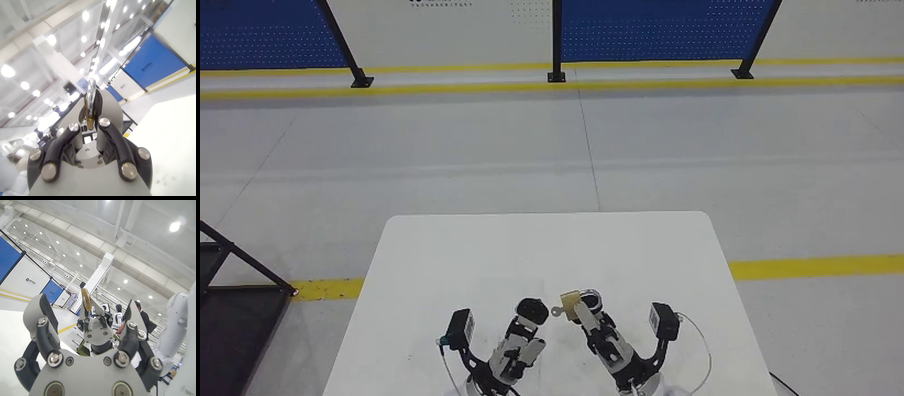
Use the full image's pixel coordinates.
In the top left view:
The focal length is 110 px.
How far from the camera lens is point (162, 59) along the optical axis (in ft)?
7.442

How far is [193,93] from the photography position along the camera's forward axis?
1.483 m

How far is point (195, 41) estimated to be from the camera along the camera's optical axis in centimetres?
165.8

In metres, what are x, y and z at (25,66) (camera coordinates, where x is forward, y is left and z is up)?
(3.409, 2.434, 1.078)

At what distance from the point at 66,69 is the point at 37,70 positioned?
4.524 ft

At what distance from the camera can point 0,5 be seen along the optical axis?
6.254 feet

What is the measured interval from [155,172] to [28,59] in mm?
4094

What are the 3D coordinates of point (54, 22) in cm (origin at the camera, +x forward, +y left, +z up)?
(264.4, 111.4, 194.8)

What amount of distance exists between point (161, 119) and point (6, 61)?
10.551 ft

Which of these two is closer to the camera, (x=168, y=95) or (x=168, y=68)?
(x=168, y=95)

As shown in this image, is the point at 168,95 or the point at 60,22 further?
the point at 60,22

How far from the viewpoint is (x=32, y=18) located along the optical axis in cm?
258.4

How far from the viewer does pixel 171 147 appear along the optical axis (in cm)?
35.7

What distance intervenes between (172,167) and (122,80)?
3.577 m

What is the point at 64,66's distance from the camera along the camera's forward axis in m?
3.452

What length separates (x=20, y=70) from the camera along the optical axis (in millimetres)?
3389

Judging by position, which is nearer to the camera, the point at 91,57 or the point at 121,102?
the point at 121,102
